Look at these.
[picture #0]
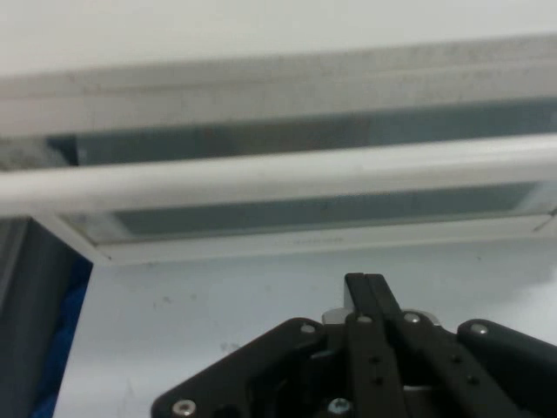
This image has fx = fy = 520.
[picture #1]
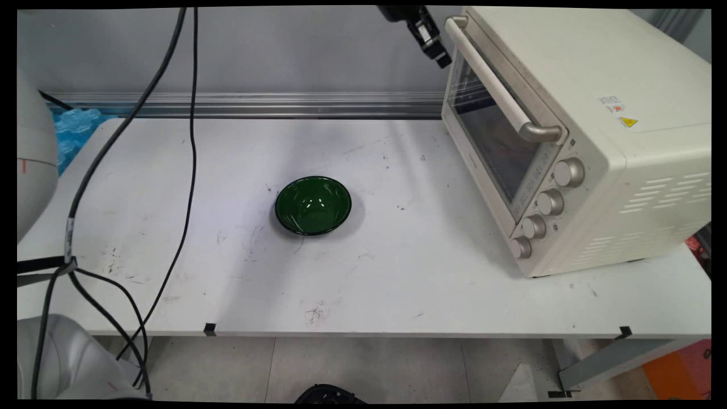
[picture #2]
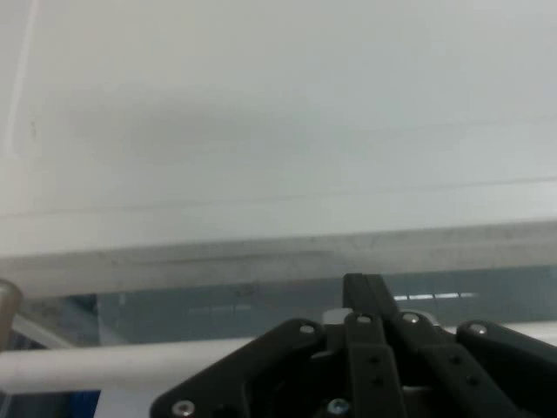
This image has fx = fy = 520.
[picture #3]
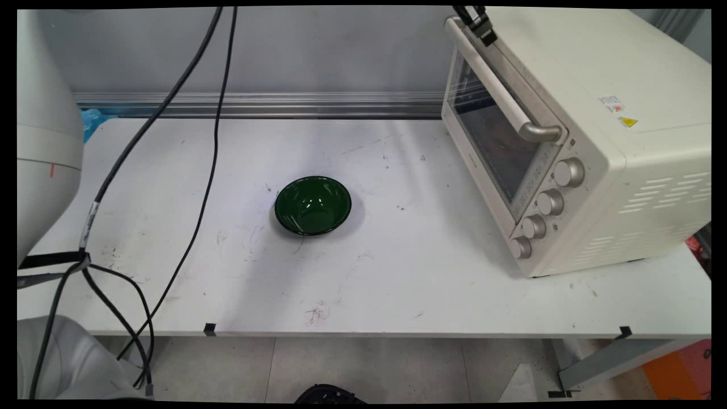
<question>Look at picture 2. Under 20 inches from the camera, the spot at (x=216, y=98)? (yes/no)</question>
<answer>yes</answer>
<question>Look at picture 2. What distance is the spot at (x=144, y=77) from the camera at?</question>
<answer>11.5 inches, roughly.</answer>
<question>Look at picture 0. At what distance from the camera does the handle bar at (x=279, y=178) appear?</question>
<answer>Approximately 9.7 inches.</answer>
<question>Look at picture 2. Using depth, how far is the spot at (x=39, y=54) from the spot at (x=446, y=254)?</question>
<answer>10.0 inches</answer>
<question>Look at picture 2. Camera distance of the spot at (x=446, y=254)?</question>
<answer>The spot at (x=446, y=254) sits about 10.1 inches away.</answer>
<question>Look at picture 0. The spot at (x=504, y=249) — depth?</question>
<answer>The spot at (x=504, y=249) sits about 19.9 inches away.</answer>
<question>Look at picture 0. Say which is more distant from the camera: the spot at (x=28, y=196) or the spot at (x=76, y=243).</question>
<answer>It would be the spot at (x=76, y=243).</answer>
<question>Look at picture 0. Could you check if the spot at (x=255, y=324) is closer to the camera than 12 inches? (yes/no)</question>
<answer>no</answer>
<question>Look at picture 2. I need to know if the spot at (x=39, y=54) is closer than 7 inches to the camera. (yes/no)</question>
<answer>no</answer>
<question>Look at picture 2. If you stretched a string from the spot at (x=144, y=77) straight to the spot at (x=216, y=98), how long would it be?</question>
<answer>My estimate is 1.7 inches.</answer>
